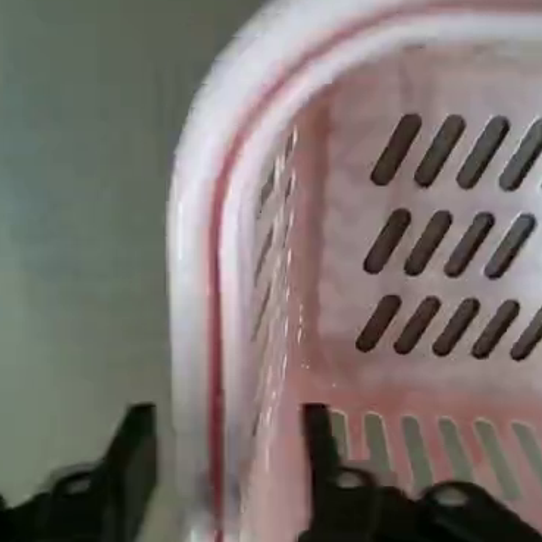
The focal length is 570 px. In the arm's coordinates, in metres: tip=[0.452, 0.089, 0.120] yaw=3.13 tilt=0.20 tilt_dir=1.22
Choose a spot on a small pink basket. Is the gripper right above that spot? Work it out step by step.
Small pink basket: pixel (481, 194)
Spot straight below the gripper: (232, 426)
Gap right in the image ≈ 0.095 m
Gap up in the image ≈ 0.039 m
Image right, in the arm's axes = (cos(yaw), sin(yaw)) = (cos(3.13), sin(3.13)) = (-1.000, 0.012)
Image up, in the arm's axes = (-sin(yaw), cos(yaw)) = (-0.012, -1.000)
Move = gap right × image right + gap up × image up = 0.095 × (-1.000, 0.012) + 0.039 × (-0.012, -1.000) = (-0.095, -0.038) m
New position = tip + move = (0.452, 0.089) + (-0.095, -0.038) = (0.357, 0.051) m
Length of the move = √((-0.095)² + (-0.038)²) = 0.102 m
Lined up (within 0.02 m)? 0.102 ≥ 0.02, so no
